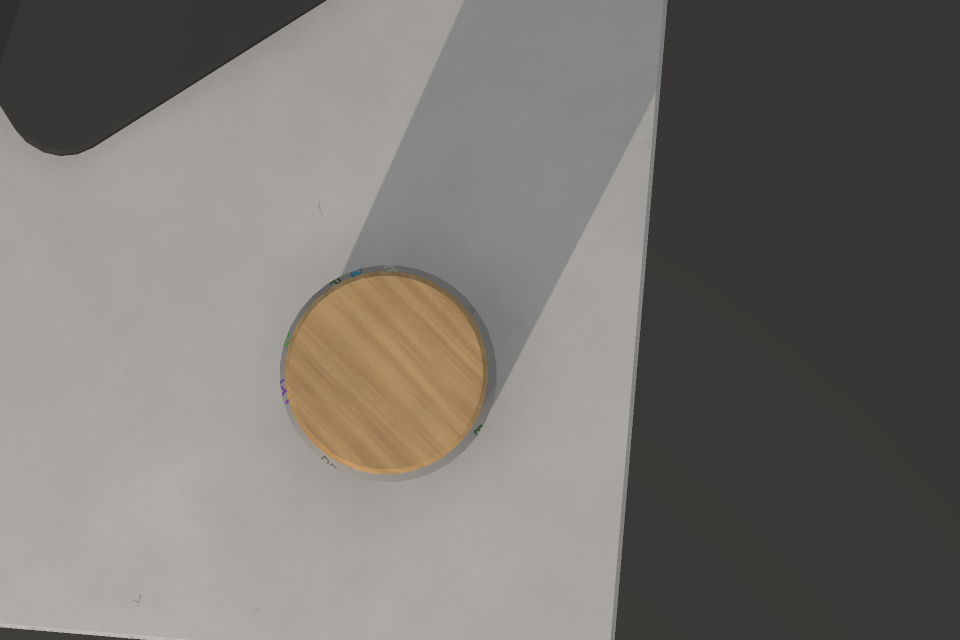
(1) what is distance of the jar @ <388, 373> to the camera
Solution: 96.9 cm
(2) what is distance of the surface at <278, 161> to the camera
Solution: 112.6 cm
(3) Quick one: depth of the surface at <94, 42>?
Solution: 111.8 cm
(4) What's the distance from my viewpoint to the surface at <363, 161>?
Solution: 112.6 cm
